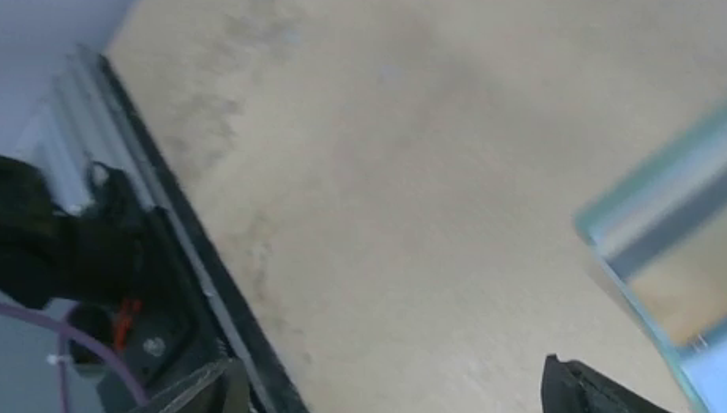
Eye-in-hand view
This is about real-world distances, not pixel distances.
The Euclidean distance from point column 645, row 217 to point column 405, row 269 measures 0.14 m.
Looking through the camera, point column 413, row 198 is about 0.41 m away.
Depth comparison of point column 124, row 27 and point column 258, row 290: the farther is point column 124, row 27.
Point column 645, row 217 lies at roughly 0.31 m from the camera.
